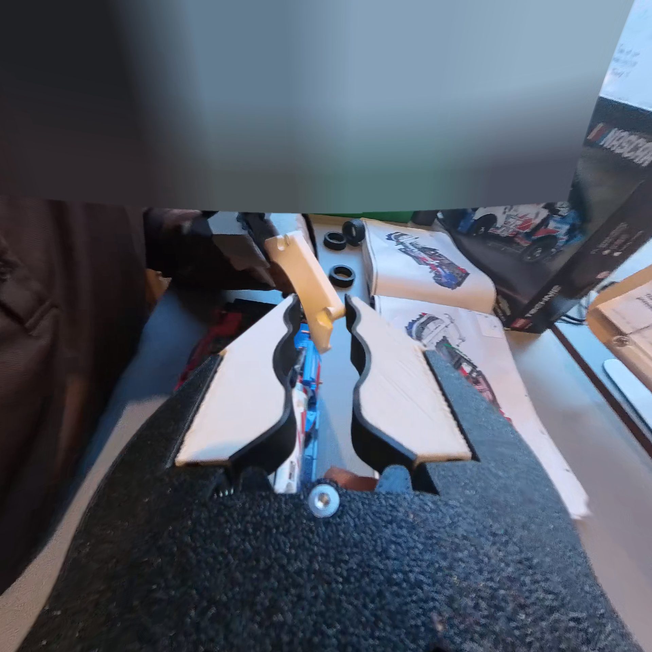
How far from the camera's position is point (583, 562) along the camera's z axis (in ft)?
0.155

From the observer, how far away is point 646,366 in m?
0.293

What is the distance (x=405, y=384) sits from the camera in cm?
8.3

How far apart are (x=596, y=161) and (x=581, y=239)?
3.40 inches

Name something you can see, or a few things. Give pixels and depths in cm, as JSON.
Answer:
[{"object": "dark printed set box", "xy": [578, 247], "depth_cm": 31.4}]

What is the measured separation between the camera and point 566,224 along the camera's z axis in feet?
1.100

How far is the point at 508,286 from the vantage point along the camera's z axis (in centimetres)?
41.7

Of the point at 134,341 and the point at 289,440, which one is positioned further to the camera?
the point at 134,341

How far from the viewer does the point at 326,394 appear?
29.9 centimetres

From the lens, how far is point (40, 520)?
0.188 m

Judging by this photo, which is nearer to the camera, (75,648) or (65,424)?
(75,648)

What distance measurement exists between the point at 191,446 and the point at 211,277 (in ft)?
1.059

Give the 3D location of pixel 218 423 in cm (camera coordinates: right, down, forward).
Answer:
(-2.8, 2.5, 7.1)

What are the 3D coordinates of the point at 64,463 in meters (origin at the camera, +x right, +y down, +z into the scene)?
(-0.192, 0.101, 0.200)

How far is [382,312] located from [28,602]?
37.3cm

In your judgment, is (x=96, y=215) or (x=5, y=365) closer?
(x=5, y=365)

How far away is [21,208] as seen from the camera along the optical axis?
0.566 feet

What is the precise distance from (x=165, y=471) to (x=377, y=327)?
8.1cm
